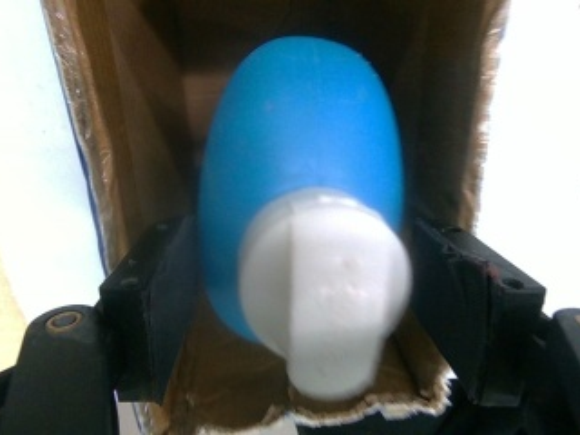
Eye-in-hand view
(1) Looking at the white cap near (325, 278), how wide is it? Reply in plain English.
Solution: Somewhere near 25 mm.
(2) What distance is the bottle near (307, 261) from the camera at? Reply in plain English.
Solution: Maybe 57 mm.
